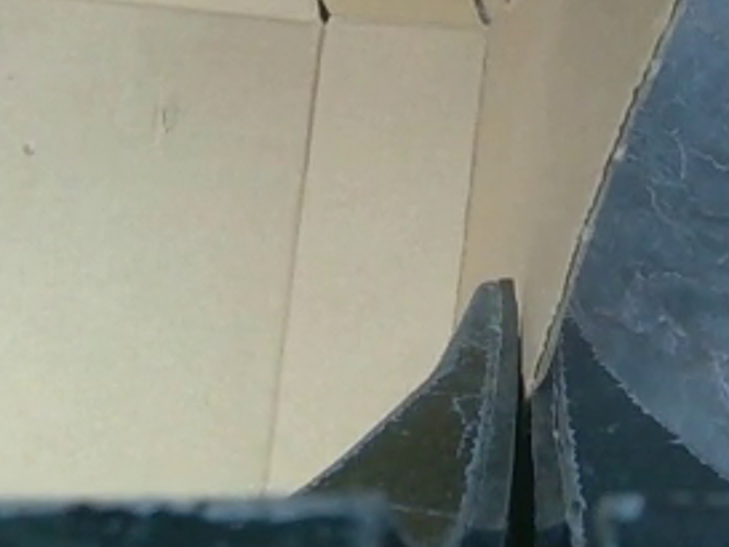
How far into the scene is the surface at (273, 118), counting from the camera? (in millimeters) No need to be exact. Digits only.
333
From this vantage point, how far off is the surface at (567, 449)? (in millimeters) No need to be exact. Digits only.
90
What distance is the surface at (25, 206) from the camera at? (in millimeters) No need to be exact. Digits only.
344
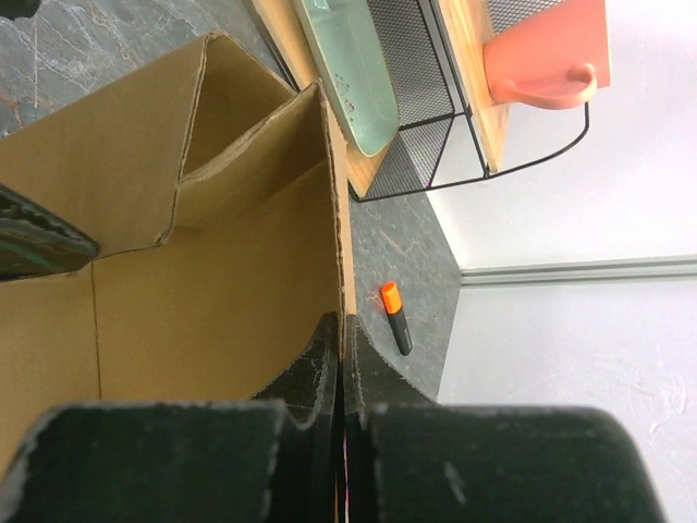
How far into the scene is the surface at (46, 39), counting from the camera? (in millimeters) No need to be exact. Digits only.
240
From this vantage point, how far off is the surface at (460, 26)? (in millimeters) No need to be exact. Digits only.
353
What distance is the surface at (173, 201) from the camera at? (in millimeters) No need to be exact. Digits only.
110
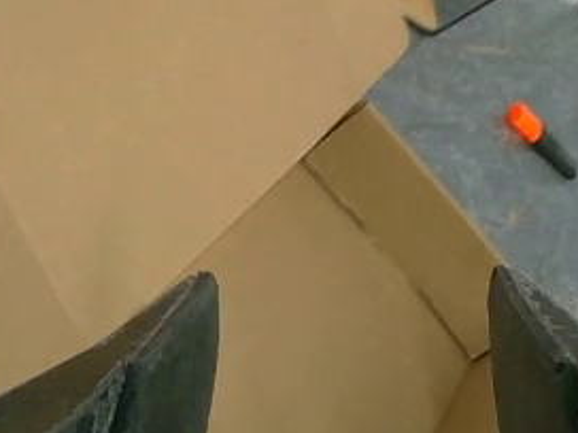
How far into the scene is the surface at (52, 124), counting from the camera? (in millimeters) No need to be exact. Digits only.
315
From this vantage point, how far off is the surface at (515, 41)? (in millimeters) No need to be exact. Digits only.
835
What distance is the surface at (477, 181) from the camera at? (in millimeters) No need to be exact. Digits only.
686
